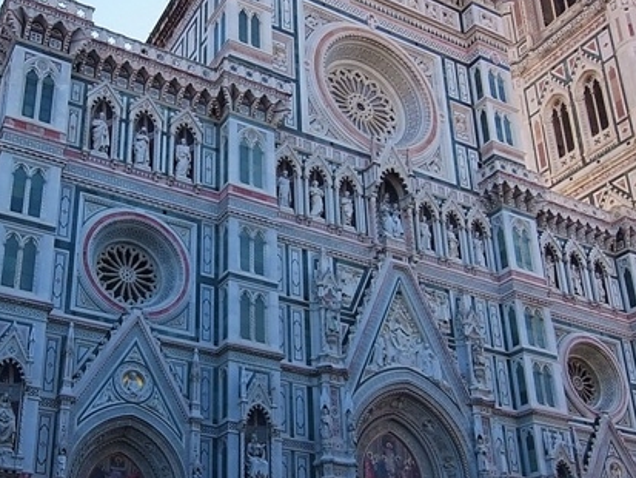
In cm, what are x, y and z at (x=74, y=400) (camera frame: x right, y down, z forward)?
(-590, 388, 2047)

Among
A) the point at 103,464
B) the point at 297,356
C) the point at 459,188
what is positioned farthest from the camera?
the point at 459,188

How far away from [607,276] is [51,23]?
22.9m

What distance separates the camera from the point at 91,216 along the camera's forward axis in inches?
927

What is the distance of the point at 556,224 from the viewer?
35.2 meters

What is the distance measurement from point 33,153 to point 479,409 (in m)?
15.4

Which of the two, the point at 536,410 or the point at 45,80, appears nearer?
the point at 45,80

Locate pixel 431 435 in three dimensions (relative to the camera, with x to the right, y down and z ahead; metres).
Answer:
(3.40, 6.08, 27.41)

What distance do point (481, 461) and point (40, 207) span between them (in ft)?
48.9

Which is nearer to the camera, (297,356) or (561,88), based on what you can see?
(297,356)

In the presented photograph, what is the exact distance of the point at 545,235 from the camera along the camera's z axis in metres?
34.8

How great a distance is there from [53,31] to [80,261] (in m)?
6.80

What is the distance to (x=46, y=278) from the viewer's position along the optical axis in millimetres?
21213

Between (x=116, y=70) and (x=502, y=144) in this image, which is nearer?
(x=116, y=70)

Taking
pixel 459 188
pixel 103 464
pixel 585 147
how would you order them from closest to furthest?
pixel 103 464, pixel 459 188, pixel 585 147

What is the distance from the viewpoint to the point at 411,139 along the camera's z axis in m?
33.8

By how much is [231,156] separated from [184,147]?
1459 mm

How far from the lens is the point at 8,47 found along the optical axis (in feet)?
81.0

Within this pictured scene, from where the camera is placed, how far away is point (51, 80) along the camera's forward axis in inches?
952

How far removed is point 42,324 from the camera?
2065cm

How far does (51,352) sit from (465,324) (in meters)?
14.1

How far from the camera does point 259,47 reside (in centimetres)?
2967

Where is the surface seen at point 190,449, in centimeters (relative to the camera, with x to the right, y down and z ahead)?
(-329, 536, 2188)
